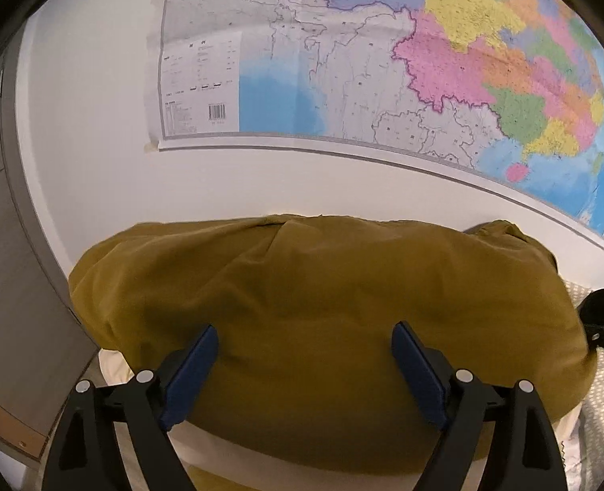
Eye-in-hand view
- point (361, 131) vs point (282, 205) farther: point (282, 205)
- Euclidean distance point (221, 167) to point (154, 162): 140 millimetres
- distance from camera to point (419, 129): 223 millimetres
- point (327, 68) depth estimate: 206 millimetres
